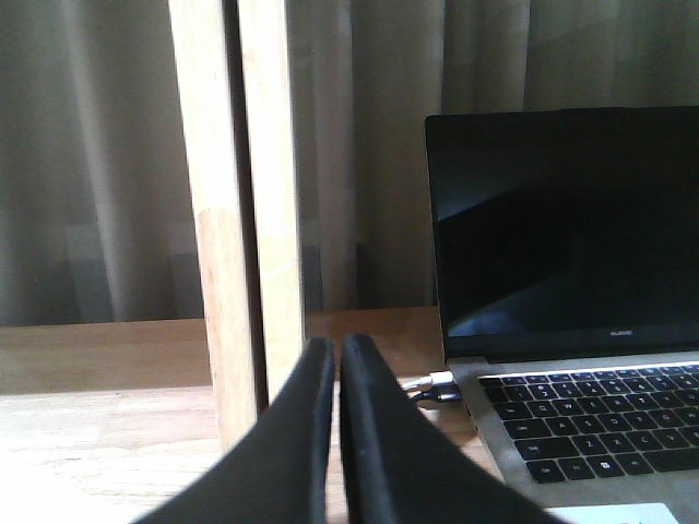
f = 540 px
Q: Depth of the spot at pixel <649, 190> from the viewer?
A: Roughly 47.7 centimeters.
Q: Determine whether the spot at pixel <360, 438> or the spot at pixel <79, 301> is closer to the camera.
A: The spot at pixel <360, 438> sits closer.
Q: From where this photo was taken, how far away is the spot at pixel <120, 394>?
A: Approximately 43.5 centimeters.
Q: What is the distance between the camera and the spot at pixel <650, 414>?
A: The depth is 37.4 centimeters.
